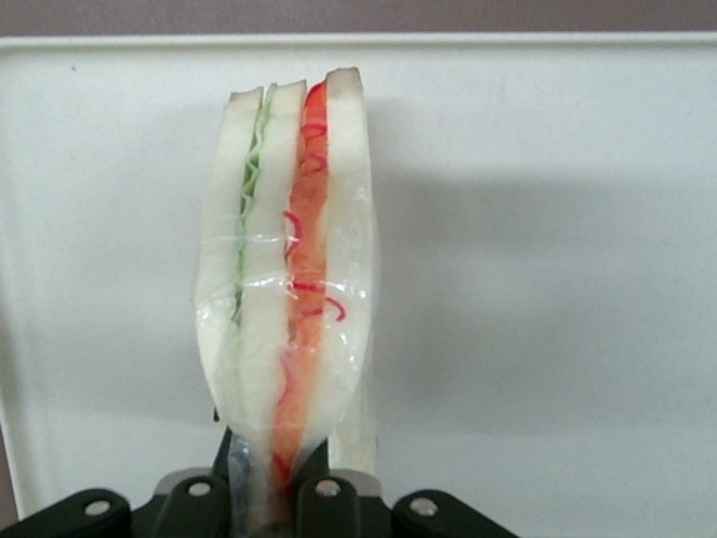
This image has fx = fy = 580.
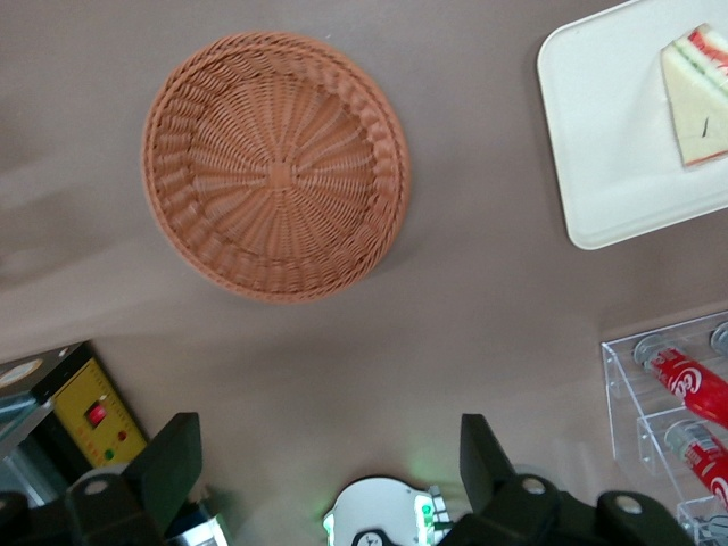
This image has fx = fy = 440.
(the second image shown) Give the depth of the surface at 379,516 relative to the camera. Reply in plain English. The distance between the lens and the surface at 379,516 is 0.653 m.
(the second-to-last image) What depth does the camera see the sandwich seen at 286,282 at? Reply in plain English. From the look of it, the sandwich seen at 286,282 is 0.147 m from the camera.
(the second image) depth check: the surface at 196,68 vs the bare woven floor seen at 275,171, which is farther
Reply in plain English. Seen from the camera, of the surface at 196,68 and the bare woven floor seen at 275,171 the further one is the bare woven floor seen at 275,171.
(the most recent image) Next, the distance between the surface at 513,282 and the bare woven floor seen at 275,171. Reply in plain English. As the crow flies, the surface at 513,282 to the bare woven floor seen at 275,171 is 0.339 m.
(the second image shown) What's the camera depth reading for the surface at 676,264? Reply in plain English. The image puts the surface at 676,264 at a depth of 0.584 m.
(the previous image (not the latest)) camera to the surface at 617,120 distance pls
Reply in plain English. The distance between the camera and the surface at 617,120 comes out to 0.247 m.
